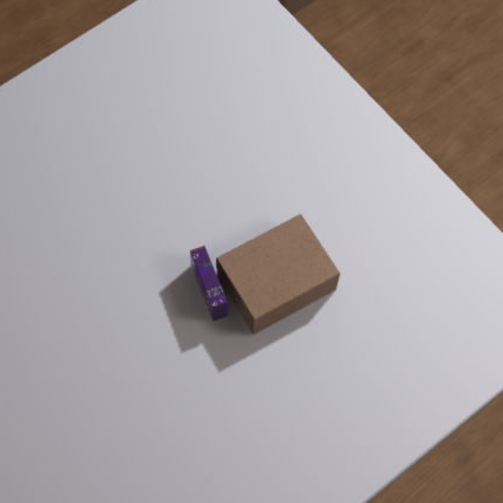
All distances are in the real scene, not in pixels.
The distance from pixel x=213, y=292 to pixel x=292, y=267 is 8 centimetres.
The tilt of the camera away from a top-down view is 23°.
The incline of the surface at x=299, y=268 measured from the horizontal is 0°.
